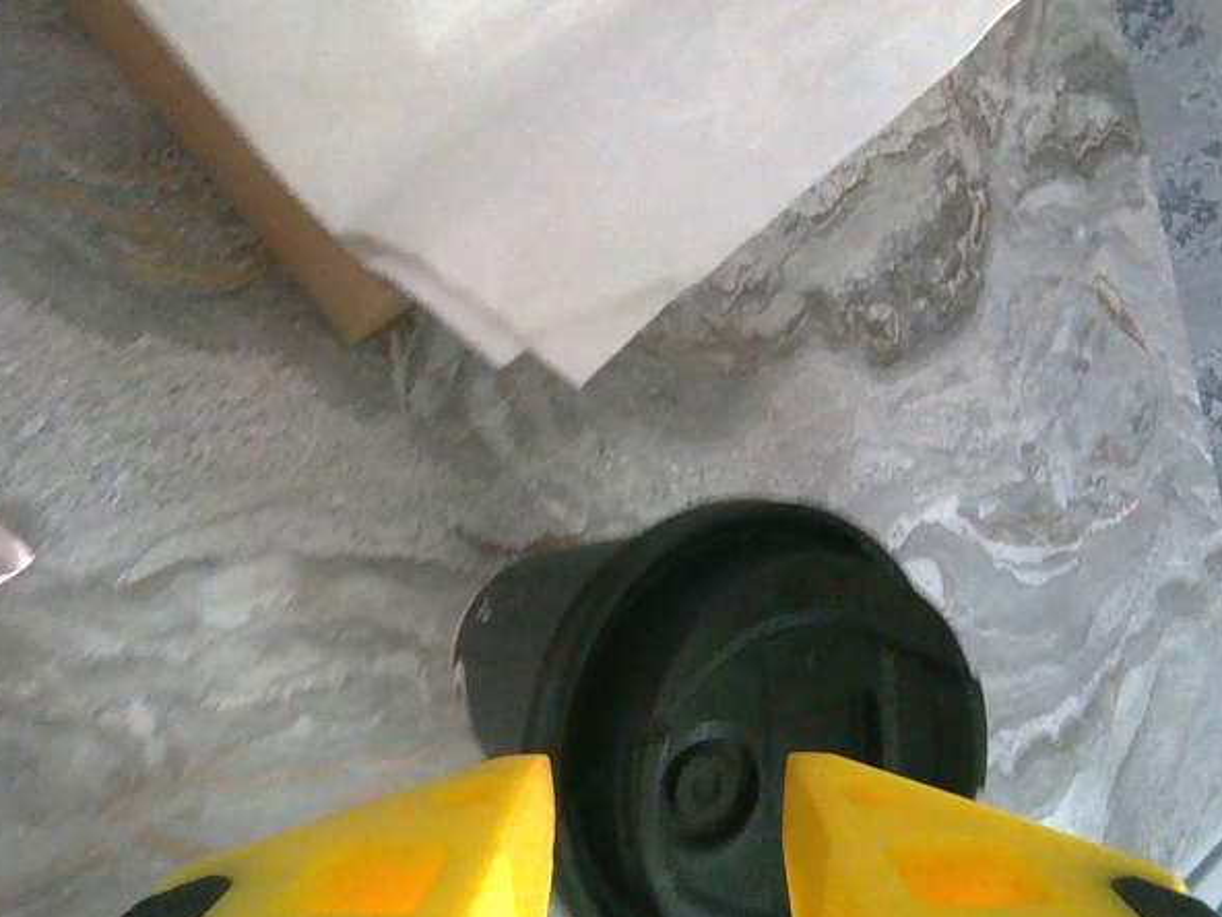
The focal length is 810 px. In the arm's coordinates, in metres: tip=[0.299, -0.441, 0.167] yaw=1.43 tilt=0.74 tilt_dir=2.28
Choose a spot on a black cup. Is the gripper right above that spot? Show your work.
Black cup: at (713, 645)
Going straight down, the gripper lands at: (536, 738)
Offset right in the picture ≈ 0.023 m
Offset up in the picture ≈ 0.014 m
Picture right, in the arm's axes = (cos(yaw), sin(yaw)) = (cos(1.43), sin(1.43)) = (0.140, 0.990)
Picture up, in the arm's axes = (-sin(yaw), cos(yaw)) = (-0.990, 0.140)
Move = offset right × picture right + offset up × picture up = 0.023 × (0.140, 0.990) + 0.014 × (-0.990, 0.140) = (-0.011, 0.025) m
Target = tip + move = (0.299, -0.441) + (-0.011, 0.025) = (0.288, -0.416) m
Distance to move = √((-0.011)² + 0.025²) = 0.027 m
Lined up (within 0.02 m)? 0.027 ≥ 0.02, so no
